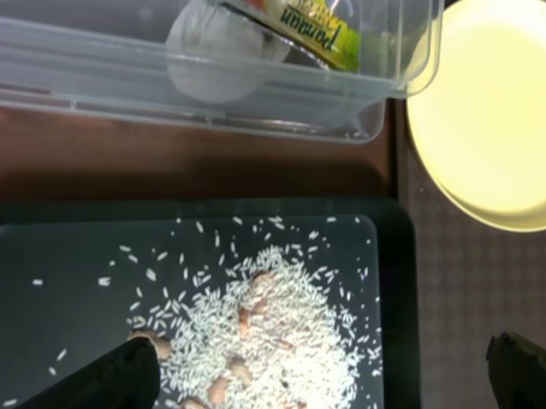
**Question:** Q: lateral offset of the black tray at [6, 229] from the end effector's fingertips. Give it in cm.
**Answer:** Left by 18.7 cm

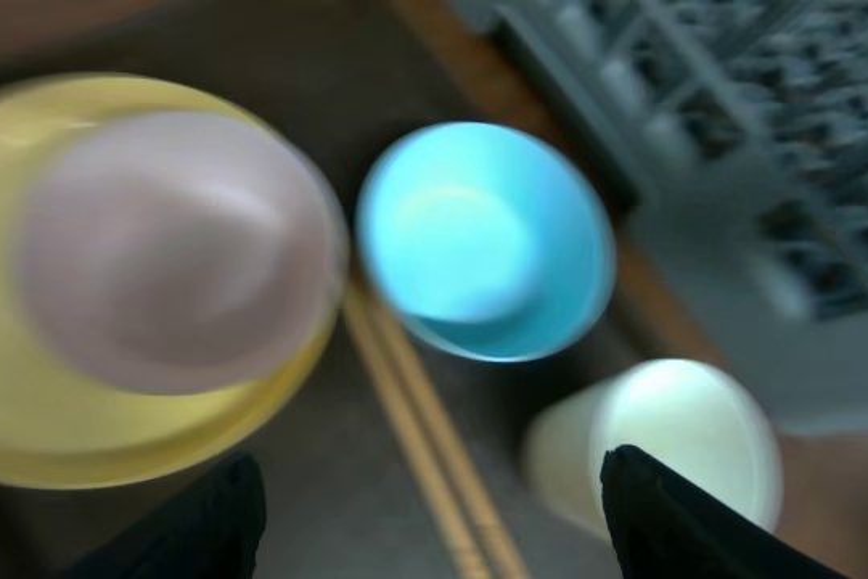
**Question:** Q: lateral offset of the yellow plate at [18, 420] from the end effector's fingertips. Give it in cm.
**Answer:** Left by 16.5 cm

